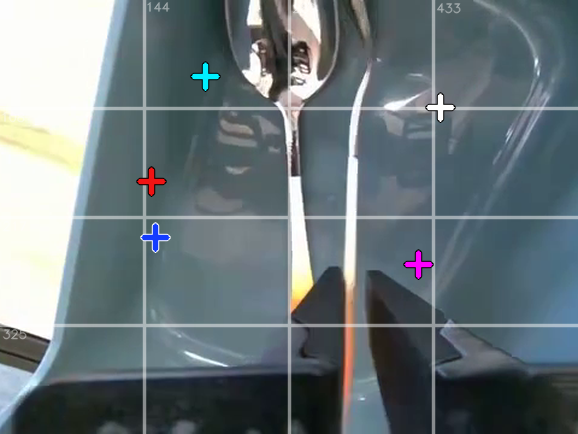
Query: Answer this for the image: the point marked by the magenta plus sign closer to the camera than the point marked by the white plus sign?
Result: no
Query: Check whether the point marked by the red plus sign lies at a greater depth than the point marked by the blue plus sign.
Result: no
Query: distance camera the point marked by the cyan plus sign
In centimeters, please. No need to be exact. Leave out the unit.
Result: 14
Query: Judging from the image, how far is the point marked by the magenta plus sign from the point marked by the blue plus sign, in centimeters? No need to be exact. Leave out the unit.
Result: 11
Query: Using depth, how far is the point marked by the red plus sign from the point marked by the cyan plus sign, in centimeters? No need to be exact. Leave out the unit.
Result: 4
